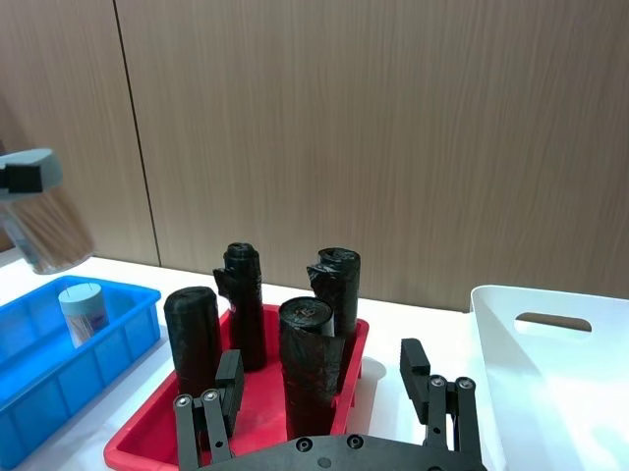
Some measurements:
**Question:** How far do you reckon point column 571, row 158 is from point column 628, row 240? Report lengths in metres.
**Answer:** 0.135

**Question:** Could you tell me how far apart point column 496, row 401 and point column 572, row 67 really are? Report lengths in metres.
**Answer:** 0.401

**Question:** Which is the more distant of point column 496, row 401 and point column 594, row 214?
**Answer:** point column 594, row 214

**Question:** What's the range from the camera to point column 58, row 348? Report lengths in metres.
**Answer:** 0.526

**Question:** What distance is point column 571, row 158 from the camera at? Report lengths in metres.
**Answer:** 0.488

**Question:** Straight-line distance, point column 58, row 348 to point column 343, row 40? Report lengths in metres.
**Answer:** 0.574

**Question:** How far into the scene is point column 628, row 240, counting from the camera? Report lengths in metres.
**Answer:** 0.502

